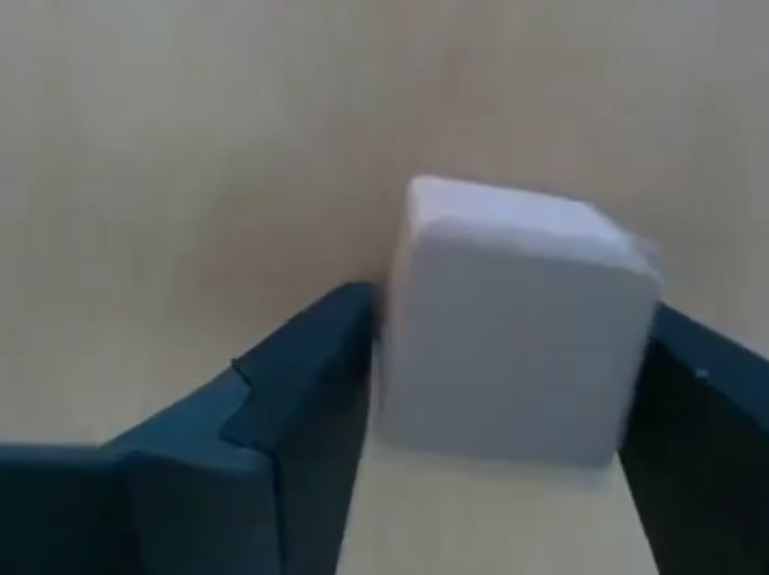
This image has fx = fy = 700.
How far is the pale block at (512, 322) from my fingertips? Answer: Roughly 2.4 cm.
